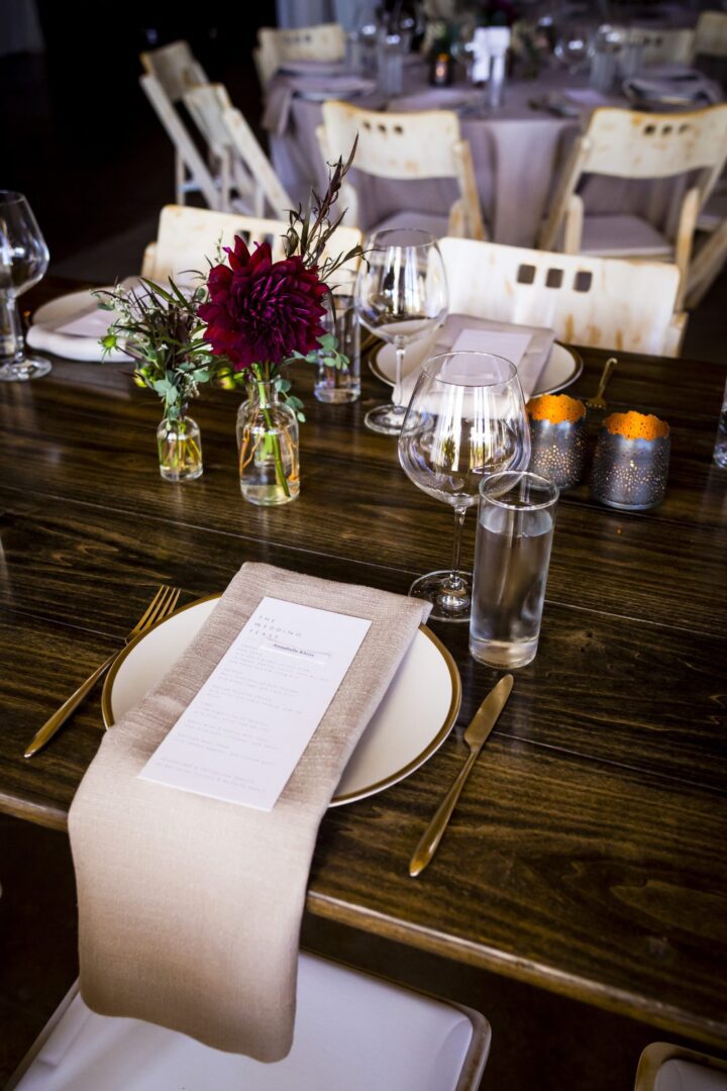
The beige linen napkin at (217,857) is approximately 16.5 cm in width.
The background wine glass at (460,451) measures 10.3 cm across.
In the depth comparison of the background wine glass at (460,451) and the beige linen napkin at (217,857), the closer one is the beige linen napkin.
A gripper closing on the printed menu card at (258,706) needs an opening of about 8.8 cm.
